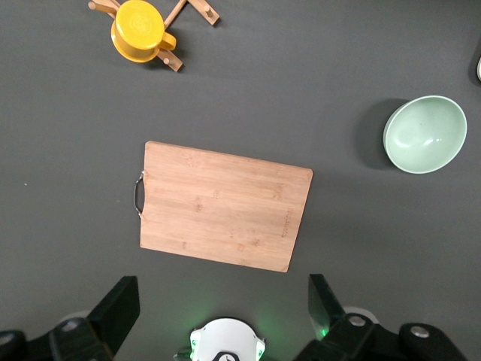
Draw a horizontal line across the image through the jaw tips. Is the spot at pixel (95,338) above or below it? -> below
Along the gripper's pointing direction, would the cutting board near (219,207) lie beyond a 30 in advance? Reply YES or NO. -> NO
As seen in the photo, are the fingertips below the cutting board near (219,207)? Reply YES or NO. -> YES
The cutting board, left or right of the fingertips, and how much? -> 1.5 in to the left
